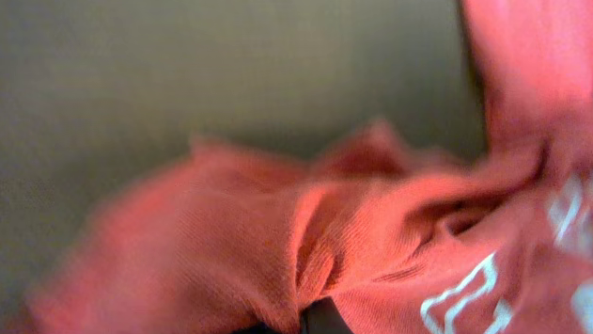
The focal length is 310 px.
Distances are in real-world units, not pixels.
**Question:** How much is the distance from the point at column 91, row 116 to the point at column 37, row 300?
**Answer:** Approximately 8.6 centimetres.

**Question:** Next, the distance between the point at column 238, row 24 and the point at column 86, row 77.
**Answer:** approx 9.2 centimetres

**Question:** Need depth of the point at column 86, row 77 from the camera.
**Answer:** Close to 16.0 centimetres.

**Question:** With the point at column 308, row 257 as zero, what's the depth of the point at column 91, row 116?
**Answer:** By about 6.3 centimetres.

